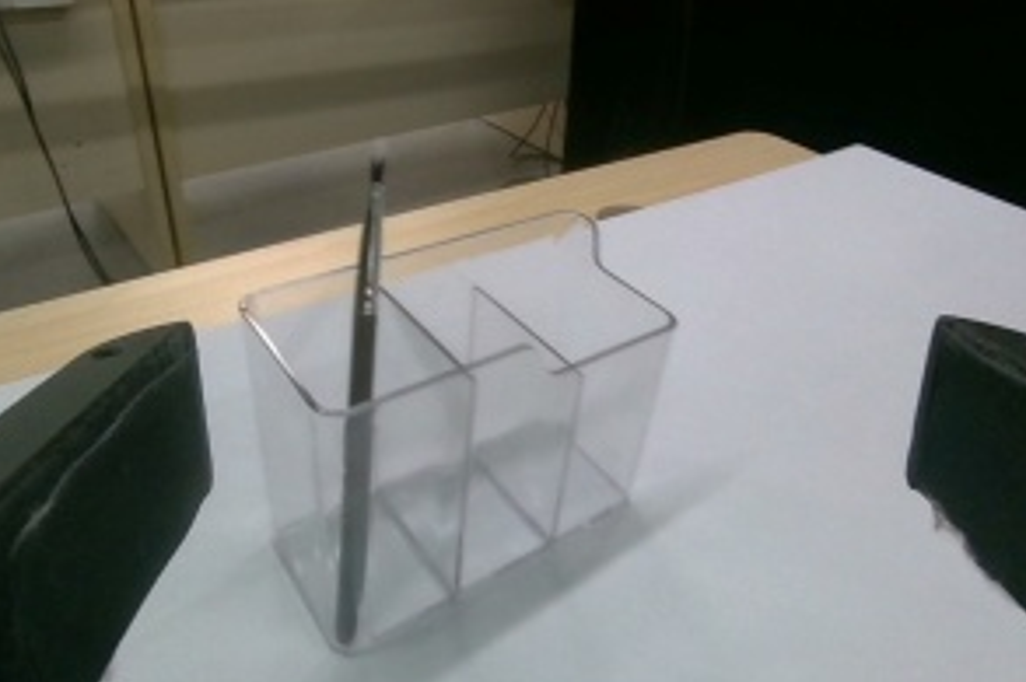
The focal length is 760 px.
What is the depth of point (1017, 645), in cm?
25.5
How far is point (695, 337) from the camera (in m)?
0.396
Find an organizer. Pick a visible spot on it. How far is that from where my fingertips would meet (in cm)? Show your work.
Where the fingertips would meet: pixel (549, 350), depth ≈ 11.4 cm
Organizer: pixel (470, 477), depth ≈ 22.3 cm
Forward = object depth − fingertip depth = 22.3 − 11.4 = 10.9 cm
Right of the fingertips ≈ -1.4 cm
Down from the fingertips ≈ 4.4 cm
Straight-line distance = √(forward² + right² + down²) = √(10.9² + (-1.4)² + 4.4²) = 11.8 cm
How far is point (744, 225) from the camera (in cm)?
50.8
